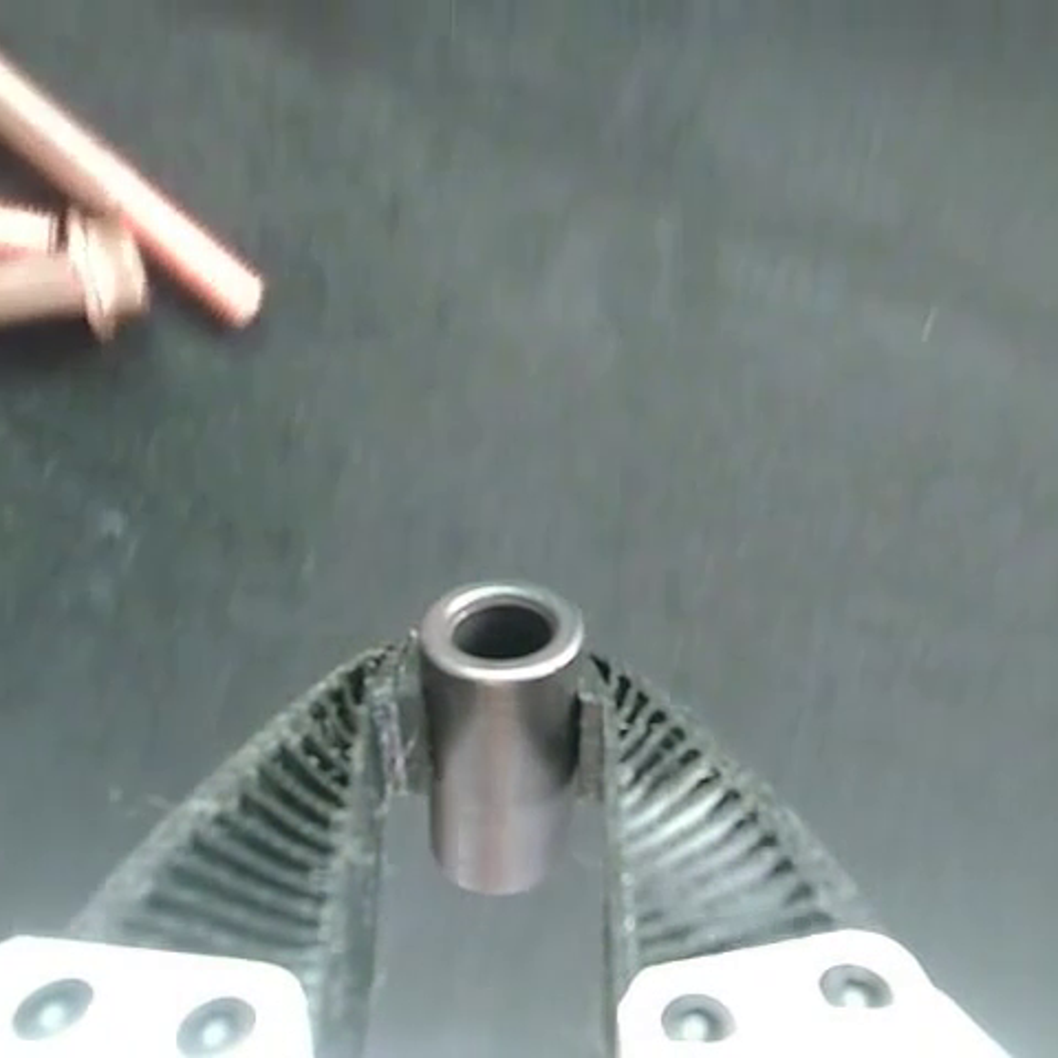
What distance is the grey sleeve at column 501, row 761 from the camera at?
0.120 m

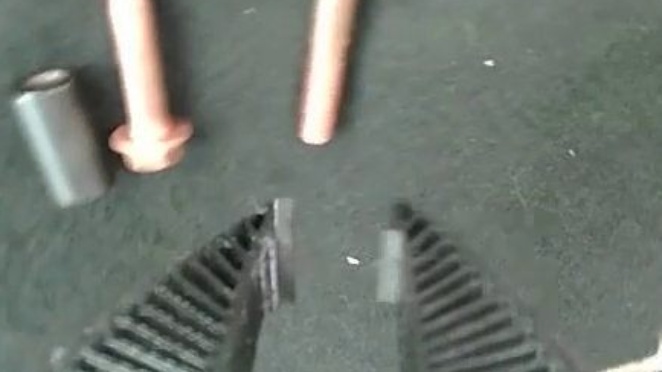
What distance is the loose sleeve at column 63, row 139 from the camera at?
0.187 m

